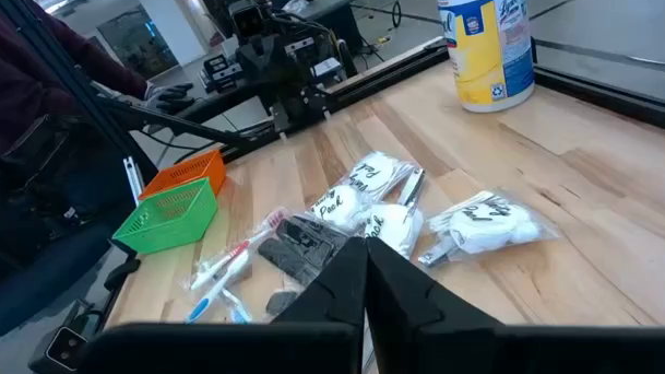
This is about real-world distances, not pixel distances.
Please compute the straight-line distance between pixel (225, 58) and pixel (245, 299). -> 37.7 centimeters
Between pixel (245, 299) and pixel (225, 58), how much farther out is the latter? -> 14.7 centimeters
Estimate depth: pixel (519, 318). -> 27.9 centimeters
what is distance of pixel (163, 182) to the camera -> 71.9 centimeters
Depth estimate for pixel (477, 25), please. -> 46.2 centimeters
